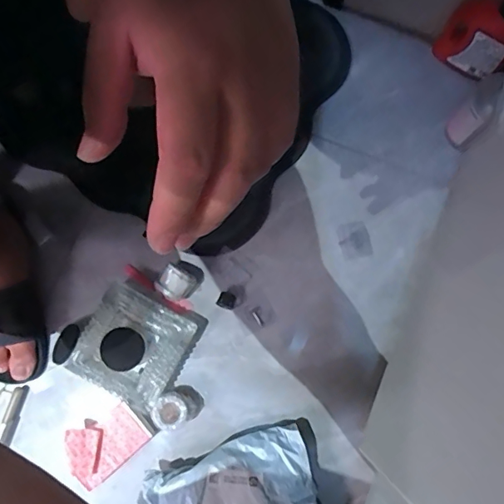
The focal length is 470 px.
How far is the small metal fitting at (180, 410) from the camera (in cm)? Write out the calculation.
Edges: (152, 421), (200, 393)
Real span ≈ 8.2 cm
Span in the image = √((200 − 152)² + (421 − 393)²) = 56 px
Depth = focal length × real span / span in the image = 470 × 8.2 / 56 = 68.8 cm
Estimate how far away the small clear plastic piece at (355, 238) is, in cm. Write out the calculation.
Edges: (350, 222), (358, 258)
Real span ≈ 6.0 cm
Span in the image = √((358 − 350)² + (258 − 222)²) = 37 px
Depth = focal length × real span / span in the image = 470 × 6.0 / 37 = 76.2 cm
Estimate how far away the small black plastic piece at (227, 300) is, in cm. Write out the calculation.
Edges: (218, 296), (235, 304)
Real span ≈ 3.0 cm
Span in the image = √((235 − 218)² + (304 − 296)²) = 19 px
Depth = focal length × real span / span in the image = 470 × 3.0 / 19 = 74.2 cm
